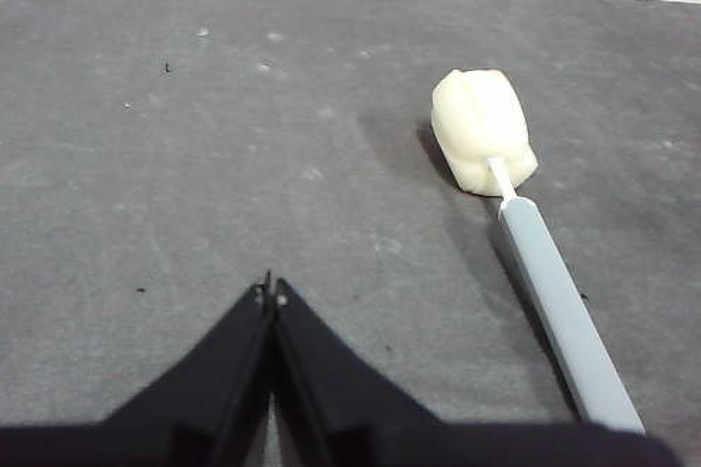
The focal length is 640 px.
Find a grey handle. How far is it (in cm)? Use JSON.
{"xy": [592, 378], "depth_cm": 26.0}
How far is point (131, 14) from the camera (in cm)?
57.7
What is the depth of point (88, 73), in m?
0.473
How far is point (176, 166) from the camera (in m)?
0.382
